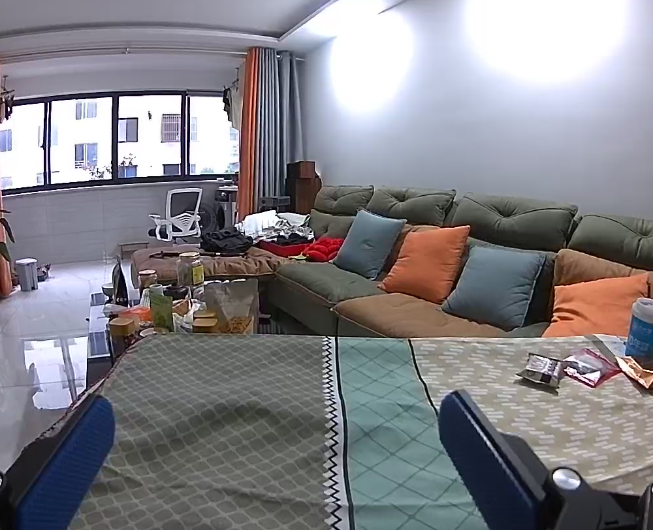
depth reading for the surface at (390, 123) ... 274 cm
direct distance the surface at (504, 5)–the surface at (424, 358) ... 225 cm
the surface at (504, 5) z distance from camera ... 175 cm
